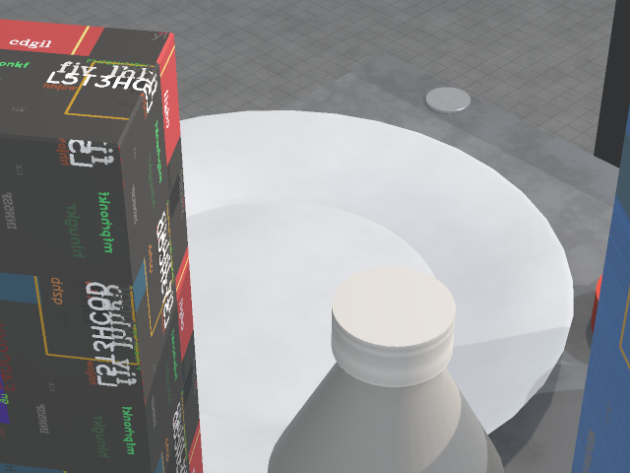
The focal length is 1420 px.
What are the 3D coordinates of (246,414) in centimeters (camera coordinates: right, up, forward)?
(-2.8, -7.3, 58.4)

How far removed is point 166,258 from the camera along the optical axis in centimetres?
42.0

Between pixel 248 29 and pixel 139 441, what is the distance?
215.2 cm

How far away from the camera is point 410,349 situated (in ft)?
1.10

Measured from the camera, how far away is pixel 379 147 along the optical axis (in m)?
0.72

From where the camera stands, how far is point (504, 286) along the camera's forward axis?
636mm

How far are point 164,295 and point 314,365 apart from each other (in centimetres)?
19.4

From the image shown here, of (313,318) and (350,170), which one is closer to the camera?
(313,318)

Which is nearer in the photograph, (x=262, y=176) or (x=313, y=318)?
(x=313, y=318)

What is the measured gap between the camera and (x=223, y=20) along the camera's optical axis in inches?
100.51

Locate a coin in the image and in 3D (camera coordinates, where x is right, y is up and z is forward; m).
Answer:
[448,100], at (0.073, 0.075, 0.780)

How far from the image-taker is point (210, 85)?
2376 millimetres

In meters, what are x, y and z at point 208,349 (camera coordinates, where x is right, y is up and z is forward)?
(-0.046, -0.049, 0.615)

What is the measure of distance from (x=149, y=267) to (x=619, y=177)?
0.499ft

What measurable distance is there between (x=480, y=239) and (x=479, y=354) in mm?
78

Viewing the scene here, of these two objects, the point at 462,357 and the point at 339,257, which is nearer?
the point at 462,357

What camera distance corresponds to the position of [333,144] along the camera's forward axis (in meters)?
0.72

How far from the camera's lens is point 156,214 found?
0.40 m
